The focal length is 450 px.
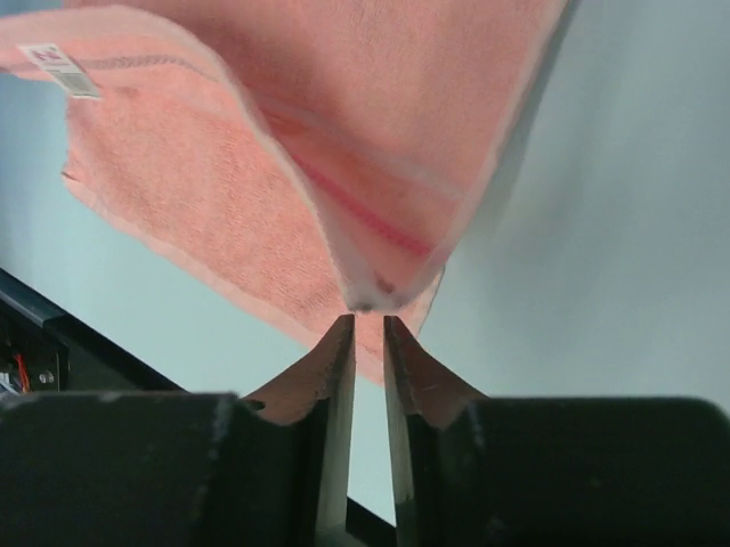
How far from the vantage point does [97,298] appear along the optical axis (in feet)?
1.34

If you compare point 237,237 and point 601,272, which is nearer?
point 601,272

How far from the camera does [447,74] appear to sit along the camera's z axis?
0.21 meters

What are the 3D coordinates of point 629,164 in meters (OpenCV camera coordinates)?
(0.122, -0.044, 0.199)

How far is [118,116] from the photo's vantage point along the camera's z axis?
1.067 ft

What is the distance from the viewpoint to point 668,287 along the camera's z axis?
0.20 metres

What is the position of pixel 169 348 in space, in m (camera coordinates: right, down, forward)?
(-0.179, 0.079, 0.375)

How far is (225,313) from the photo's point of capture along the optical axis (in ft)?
1.10

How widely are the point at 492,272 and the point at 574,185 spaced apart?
0.06m

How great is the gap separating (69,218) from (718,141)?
496 millimetres

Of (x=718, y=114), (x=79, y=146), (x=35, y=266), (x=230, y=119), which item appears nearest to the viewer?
(x=718, y=114)

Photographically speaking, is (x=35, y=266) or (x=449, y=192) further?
(x=35, y=266)

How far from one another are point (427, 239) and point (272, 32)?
0.491ft

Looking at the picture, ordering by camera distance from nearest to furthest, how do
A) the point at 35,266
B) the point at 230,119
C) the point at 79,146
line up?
the point at 230,119, the point at 79,146, the point at 35,266

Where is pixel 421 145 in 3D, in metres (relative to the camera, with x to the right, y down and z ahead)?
(0.027, -0.060, 0.225)

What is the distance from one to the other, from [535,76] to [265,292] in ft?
0.71

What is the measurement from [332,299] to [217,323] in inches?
4.80

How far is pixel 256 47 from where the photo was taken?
0.830 ft

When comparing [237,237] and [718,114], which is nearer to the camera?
[718,114]

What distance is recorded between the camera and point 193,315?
13.86 inches

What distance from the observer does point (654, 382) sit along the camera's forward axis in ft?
0.69

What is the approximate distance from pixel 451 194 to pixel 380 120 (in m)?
0.06

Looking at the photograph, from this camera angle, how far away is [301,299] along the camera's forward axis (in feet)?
0.95
